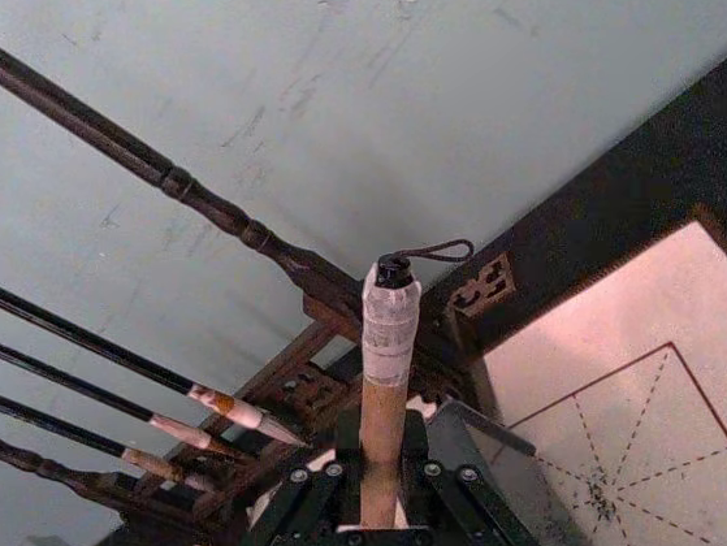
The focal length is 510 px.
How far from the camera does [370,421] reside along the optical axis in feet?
0.49

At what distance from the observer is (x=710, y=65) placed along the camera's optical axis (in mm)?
295

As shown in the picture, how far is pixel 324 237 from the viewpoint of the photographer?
378mm

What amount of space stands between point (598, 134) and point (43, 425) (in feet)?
1.24

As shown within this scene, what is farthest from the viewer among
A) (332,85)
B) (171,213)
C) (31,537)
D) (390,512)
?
(31,537)

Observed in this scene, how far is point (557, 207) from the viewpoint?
0.34 m

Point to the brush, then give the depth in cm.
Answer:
[385, 393], 14.5 cm

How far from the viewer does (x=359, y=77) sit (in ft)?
0.99

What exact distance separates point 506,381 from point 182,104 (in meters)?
0.25

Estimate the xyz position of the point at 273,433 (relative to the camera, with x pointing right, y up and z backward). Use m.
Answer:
(-0.052, -0.094, -0.300)

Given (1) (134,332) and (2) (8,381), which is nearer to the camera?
(1) (134,332)

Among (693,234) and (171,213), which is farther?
(171,213)

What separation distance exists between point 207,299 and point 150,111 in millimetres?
164

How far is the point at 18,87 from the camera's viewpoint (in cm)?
18.7

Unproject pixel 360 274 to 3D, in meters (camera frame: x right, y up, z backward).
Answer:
(-0.002, -0.001, -0.402)

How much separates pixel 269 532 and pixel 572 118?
293 millimetres

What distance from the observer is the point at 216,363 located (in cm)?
47.4

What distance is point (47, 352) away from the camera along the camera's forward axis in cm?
46.7
